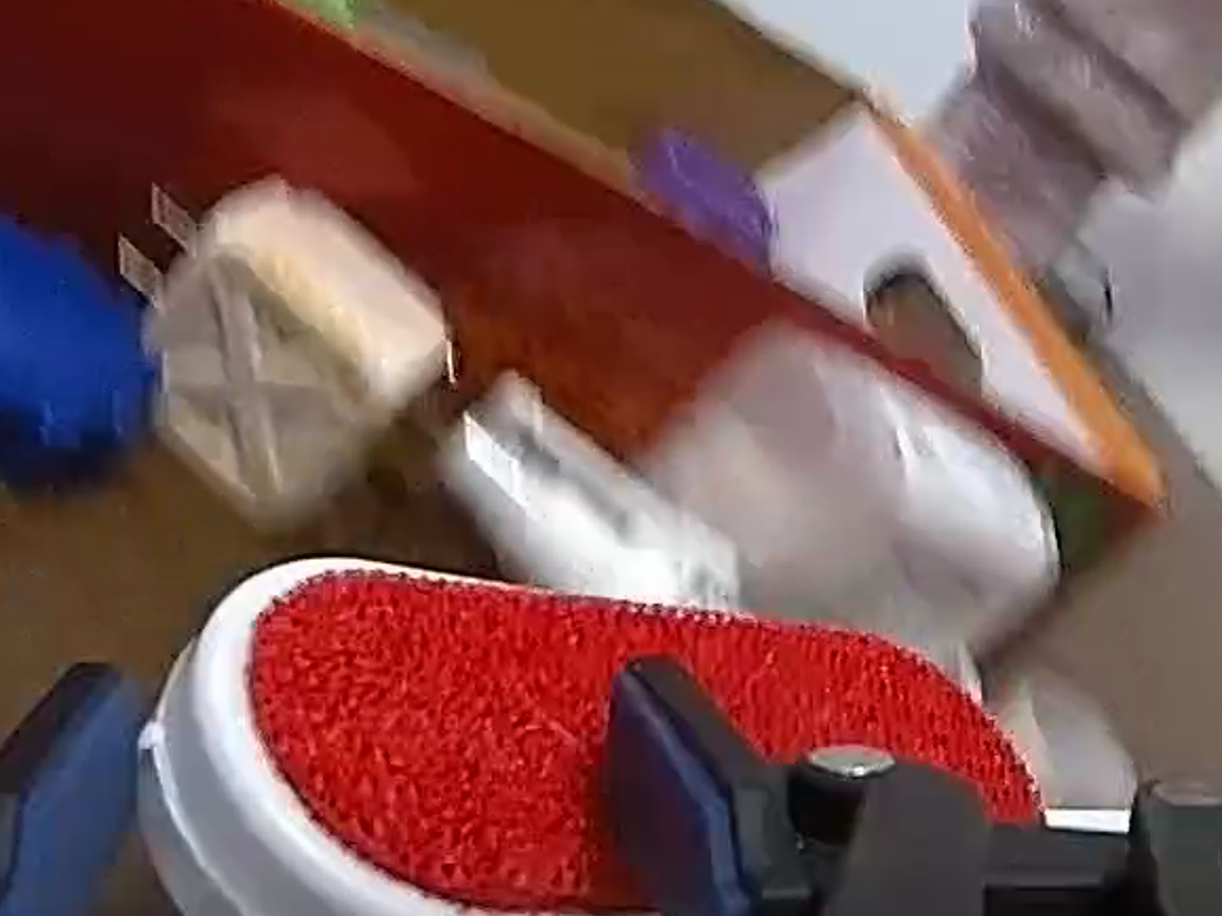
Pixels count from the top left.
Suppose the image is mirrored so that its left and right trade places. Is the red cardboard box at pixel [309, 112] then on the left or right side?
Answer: right
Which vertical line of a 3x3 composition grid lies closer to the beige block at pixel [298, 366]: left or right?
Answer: left
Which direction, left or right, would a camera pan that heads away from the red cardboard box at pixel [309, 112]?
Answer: right
